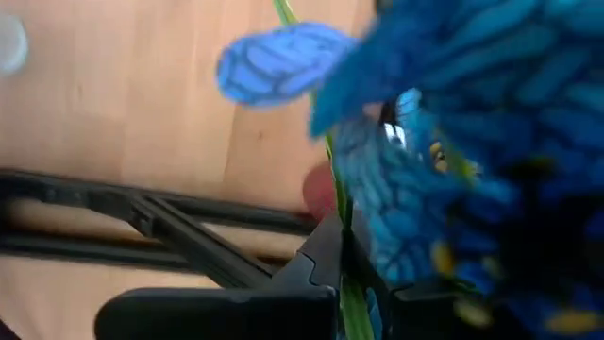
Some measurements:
From this vantage point, how far off is the surface at (173,42)? Use inches. 10.7 inches
Which lies at a shorter distance from the camera: the surface at (245,166) or the surface at (295,318)? The surface at (295,318)
how far away is the surface at (42,286) from the camera in this shot
Use inches. 11.6 inches
Let me know whether the surface at (179,93) is farther from the camera than 20 inches. No
